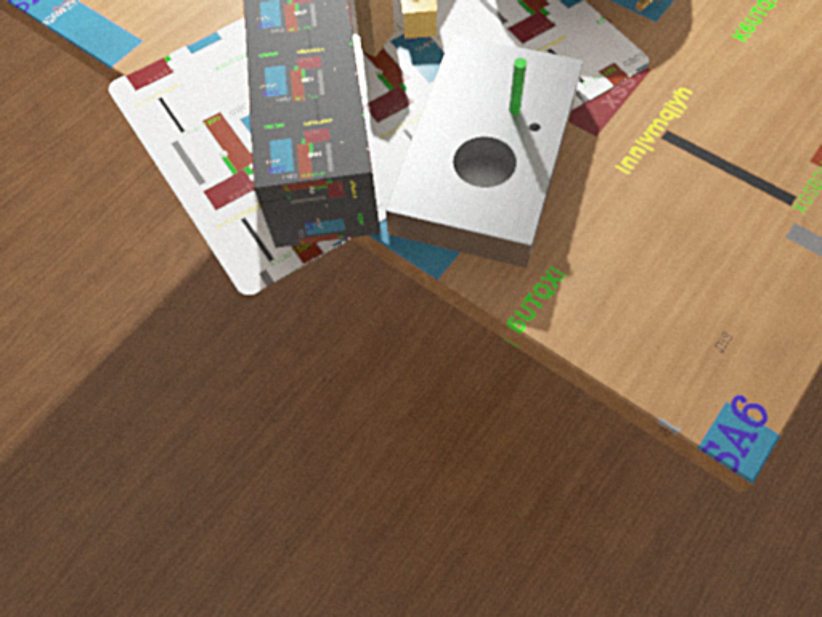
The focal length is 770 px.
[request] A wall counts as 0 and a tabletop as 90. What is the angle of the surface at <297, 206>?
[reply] 0°
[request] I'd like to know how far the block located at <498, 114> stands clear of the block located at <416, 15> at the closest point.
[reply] 1.4 inches
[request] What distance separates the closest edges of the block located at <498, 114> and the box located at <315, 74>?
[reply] 0.2 inches
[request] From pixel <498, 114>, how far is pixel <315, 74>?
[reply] 5.9 inches
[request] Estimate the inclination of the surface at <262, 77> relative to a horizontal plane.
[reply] 0°
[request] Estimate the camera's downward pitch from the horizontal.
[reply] 63°
